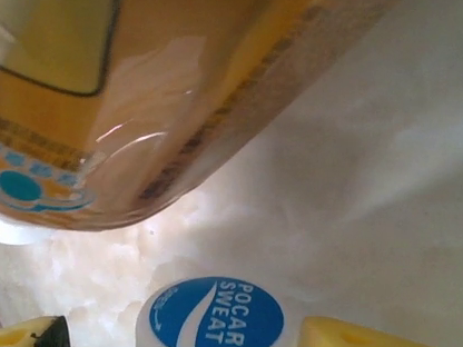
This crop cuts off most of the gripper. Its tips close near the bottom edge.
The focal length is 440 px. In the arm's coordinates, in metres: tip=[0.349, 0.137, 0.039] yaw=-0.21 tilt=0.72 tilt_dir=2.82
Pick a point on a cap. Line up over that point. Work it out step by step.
Cap: pixel (216, 339)
Going straight down, the gripper lands at: (183, 337)
Error right in the image ≈ 0.010 m
Error up in the image ≈ 0.008 m
Image right, in the arm's axes = (cos(yaw), sin(yaw)) = (cos(-0.21), sin(-0.21)) = (0.978, -0.208)
Image up, in the arm's axes = (-sin(yaw), cos(yaw)) = (0.208, 0.978)
Move = error right × image right + error up × image up = 0.010 × (0.978, -0.208) + 0.008 × (0.208, 0.978) = (0.011, 0.006) m
New position = tip + move = (0.349, 0.137) + (0.011, 0.006) = (0.360, 0.143) m
Distance to move = √(0.011² + 0.006²) = 0.013 m
Lined up before the move (within 0.02 m)? 0.013 < 0.02, so yes
